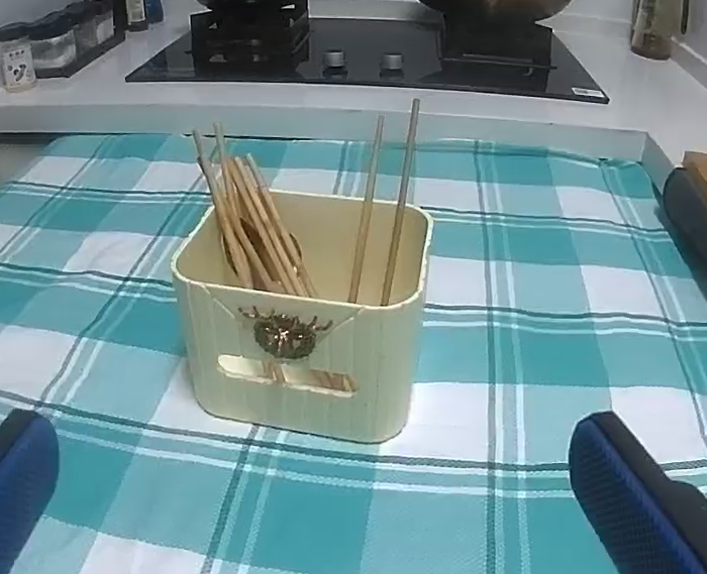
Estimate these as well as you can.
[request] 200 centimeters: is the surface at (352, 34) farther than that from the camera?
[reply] No
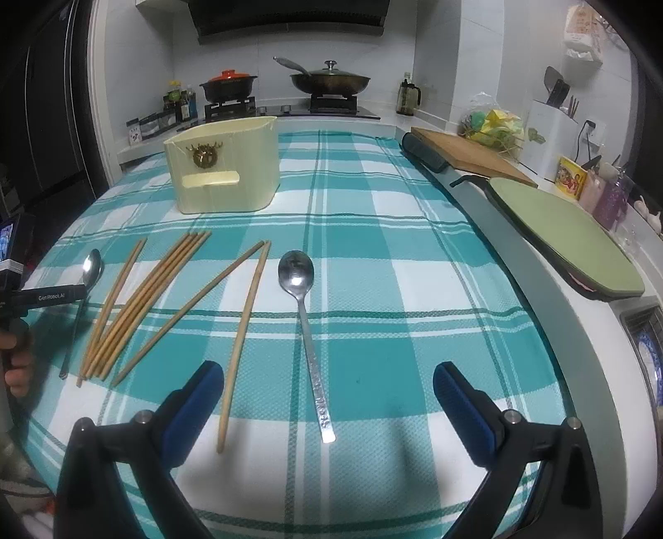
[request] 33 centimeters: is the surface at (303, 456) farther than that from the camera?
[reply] No
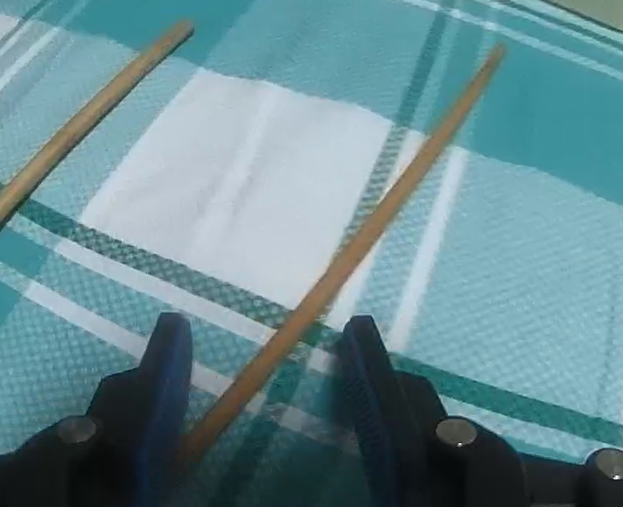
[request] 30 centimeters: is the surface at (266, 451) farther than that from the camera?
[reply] No
